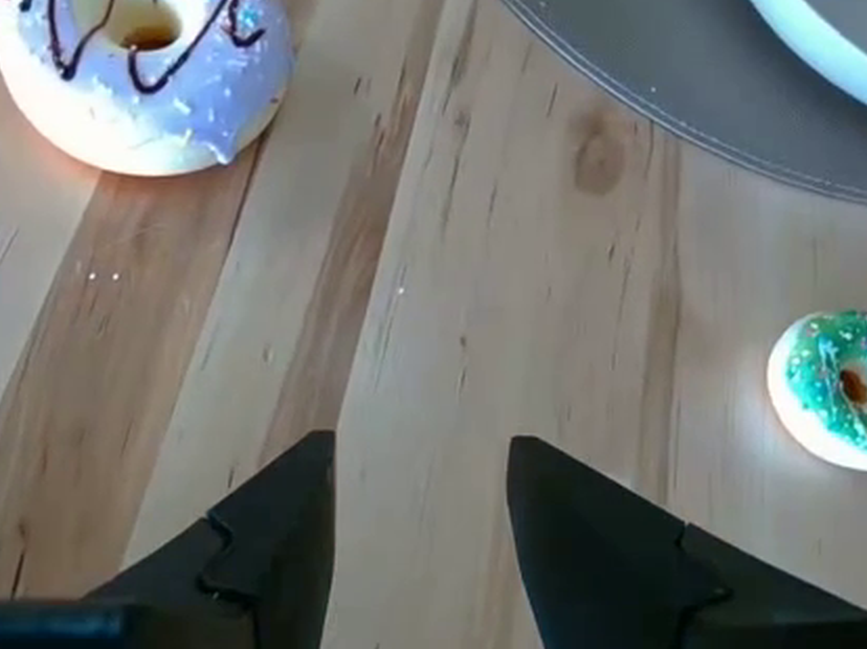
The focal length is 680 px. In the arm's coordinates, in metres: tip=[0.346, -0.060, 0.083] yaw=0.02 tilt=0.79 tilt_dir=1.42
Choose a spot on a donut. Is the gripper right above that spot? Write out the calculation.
Donut: at (853, 386)
Where the gripper would land: (362, 550)
Gap right in the image ~ 0.154 m
Gap up in the image ~ 0.051 m
Image right, in the arm's axes = (cos(yaw), sin(yaw)) = (cos(0.02), sin(0.02)) = (1.000, 0.020)
Image up, in the arm's axes = (-sin(yaw), cos(yaw)) = (-0.020, 1.000)
Move = gap right * image right + gap up * image up = 0.154 * (1.000, 0.020) + 0.051 * (-0.020, 1.000) = (0.153, 0.054) m
New position = tip + move = (0.346, -0.060) + (0.153, 0.054) = (0.499, -0.006) m
Distance to move = sqrt(0.153**2 + 0.054**2) = 0.162 m
Lined up (within 0.02 m)? 0.162 >= 0.02, so no
